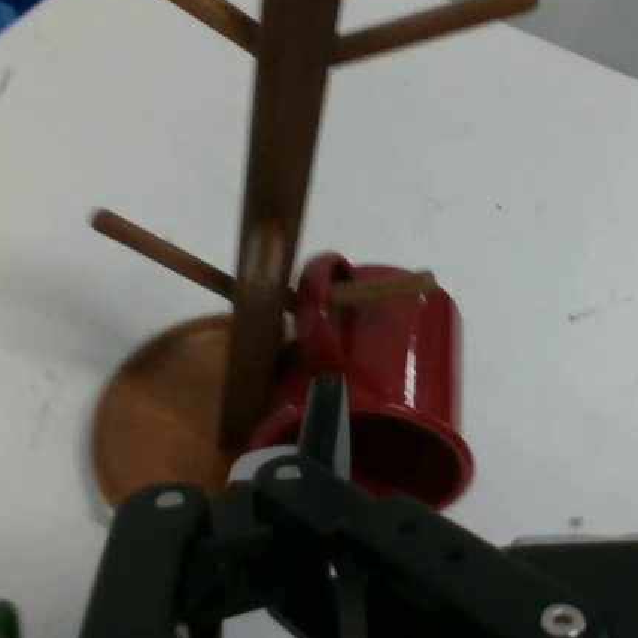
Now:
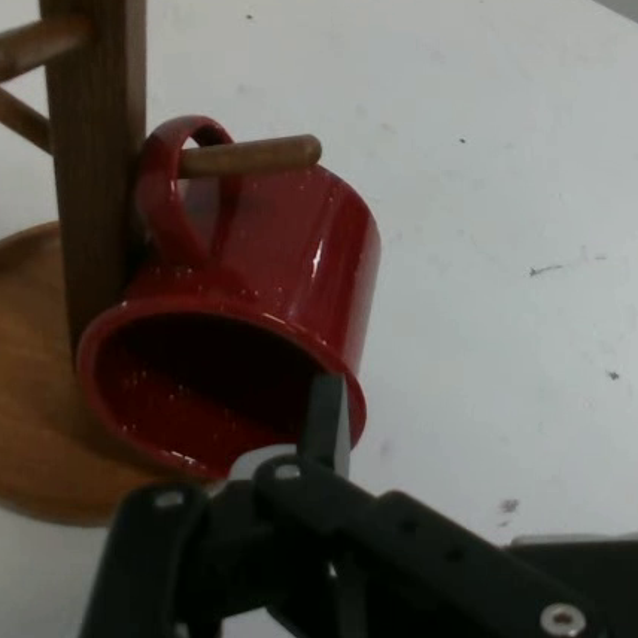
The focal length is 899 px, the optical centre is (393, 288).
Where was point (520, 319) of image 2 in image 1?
[566, 361]
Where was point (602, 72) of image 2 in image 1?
[609, 127]
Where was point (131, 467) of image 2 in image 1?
hidden
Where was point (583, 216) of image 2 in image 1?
[608, 263]
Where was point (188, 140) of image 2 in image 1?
[329, 277]
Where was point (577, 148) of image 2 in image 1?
[595, 200]
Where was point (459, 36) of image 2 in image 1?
[483, 107]
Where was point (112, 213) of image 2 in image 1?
[273, 337]
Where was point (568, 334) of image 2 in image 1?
[607, 370]
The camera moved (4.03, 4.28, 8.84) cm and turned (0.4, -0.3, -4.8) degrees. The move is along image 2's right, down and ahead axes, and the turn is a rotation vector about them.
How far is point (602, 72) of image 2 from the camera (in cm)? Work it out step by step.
Same point in image 1: (609, 127)
Lens distortion: small
Corrected for the turn = (609, 127) rotated by (-0.4, 0.3, 4.8) degrees = (626, 152)
Shift in y = 152 - 72 = 80 px
Pixels from centre = 152 - 288 = -136 px
Depth = (focal length × move down - pixels from centre × move ahead) / shift = (899 × 4.28 - (-136) × 8.84) / 80 = (3847.72 - (-1202.24)) / 80 = 5049.96 / 80 = 63.1 cm
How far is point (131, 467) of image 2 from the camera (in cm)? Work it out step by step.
Same point in image 1: hidden, so can't triangulate
Depth ≈ 37.6 cm
